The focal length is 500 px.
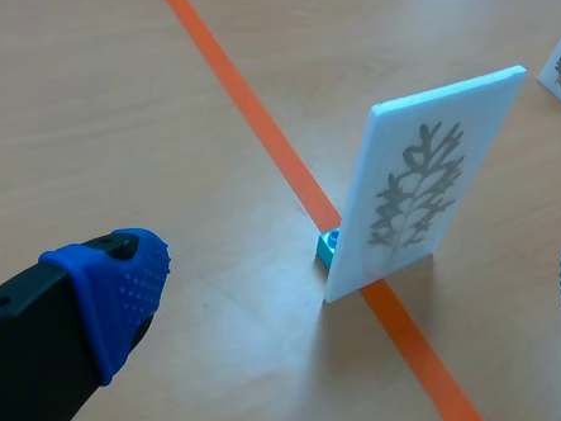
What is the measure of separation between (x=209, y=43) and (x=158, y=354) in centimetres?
29.1

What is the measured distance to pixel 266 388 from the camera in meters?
0.277

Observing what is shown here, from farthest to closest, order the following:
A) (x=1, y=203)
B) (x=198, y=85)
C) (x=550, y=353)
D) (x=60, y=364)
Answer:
(x=198, y=85), (x=1, y=203), (x=550, y=353), (x=60, y=364)

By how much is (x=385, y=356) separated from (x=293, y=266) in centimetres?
8.2

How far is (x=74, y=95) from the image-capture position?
41.0 cm

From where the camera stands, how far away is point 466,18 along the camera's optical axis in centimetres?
52.7

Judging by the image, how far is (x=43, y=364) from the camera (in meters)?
0.082

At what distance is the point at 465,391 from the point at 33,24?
45.8 centimetres

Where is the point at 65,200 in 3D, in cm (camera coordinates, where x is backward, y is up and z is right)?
(-34.8, 0.6, -14.4)

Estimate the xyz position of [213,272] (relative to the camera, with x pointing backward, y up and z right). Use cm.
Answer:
(-32.1, -3.9, -4.2)

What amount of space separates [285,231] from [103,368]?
250mm

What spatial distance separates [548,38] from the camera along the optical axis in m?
0.518

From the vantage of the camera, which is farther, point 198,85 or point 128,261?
point 198,85

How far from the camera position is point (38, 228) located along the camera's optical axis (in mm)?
333

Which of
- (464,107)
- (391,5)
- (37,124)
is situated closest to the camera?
(464,107)

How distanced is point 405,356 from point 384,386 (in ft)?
0.077

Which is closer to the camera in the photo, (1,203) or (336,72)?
(1,203)

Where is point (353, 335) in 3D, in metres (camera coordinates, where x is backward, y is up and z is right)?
(-0.299, -0.076, 0.045)

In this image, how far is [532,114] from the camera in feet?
1.439

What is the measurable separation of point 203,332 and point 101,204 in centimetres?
11.8

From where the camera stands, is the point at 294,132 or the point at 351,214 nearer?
the point at 351,214

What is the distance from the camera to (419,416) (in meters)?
0.271

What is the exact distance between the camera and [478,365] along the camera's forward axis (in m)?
0.291
